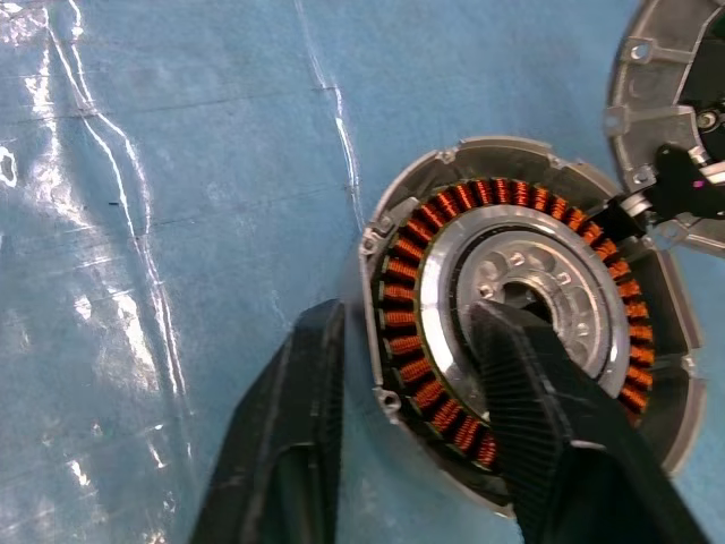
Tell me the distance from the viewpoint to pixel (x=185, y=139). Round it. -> 13 cm
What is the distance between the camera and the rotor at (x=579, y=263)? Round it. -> 12 cm
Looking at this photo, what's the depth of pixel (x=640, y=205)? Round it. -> 13 cm
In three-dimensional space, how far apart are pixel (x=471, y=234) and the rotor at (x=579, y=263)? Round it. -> 3 cm
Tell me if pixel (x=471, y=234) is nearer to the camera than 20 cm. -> yes
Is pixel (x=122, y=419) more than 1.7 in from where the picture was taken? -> yes
